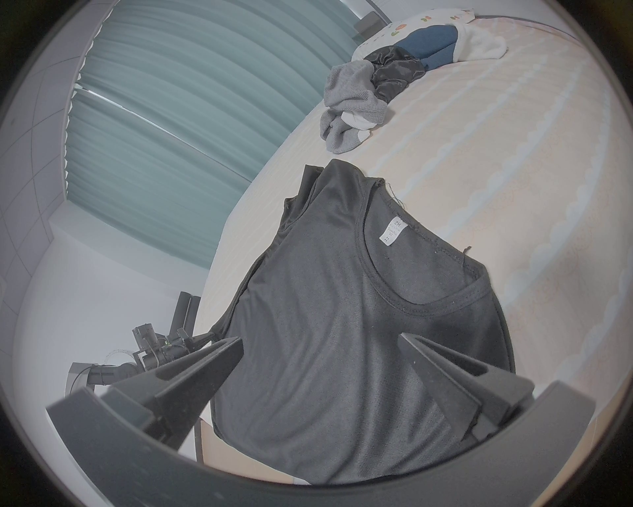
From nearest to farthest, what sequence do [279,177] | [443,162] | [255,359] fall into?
1. [443,162]
2. [255,359]
3. [279,177]

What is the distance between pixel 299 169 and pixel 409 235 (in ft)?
1.439

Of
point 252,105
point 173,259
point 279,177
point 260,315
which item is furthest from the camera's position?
point 173,259

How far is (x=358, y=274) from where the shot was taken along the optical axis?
18.7cm

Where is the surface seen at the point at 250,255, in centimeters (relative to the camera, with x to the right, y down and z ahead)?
(-19.9, 0.4, 49.9)

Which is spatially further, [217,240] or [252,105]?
[217,240]

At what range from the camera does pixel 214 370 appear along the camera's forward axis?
0.199 feet

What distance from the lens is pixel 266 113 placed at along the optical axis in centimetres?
112.3

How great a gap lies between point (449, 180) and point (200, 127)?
1751mm

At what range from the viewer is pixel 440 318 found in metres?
0.110

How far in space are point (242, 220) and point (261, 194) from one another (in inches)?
6.68

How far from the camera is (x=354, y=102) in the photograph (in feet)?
0.861

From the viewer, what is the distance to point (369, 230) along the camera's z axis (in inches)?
7.94

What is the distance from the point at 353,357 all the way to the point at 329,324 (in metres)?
0.048

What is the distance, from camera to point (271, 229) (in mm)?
452

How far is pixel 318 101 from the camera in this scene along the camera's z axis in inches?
43.48

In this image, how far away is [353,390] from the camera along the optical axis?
13.1cm

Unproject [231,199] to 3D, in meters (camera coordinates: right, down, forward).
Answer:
(-0.906, -0.578, 1.674)

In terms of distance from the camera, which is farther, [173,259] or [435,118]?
[173,259]

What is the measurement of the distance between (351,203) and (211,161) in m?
1.683

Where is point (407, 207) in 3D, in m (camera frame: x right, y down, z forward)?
(0.104, -0.052, 0.176)

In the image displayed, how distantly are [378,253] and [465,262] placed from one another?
0.086 metres
